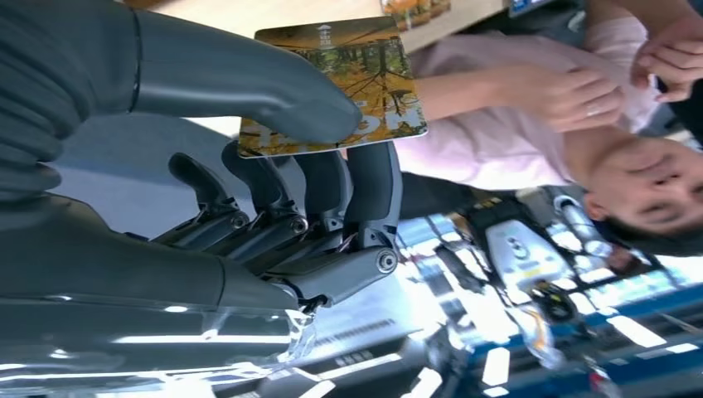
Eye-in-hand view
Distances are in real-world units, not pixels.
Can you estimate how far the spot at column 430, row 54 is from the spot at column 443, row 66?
34mm.

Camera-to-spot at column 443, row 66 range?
642mm.

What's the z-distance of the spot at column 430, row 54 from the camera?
646mm.

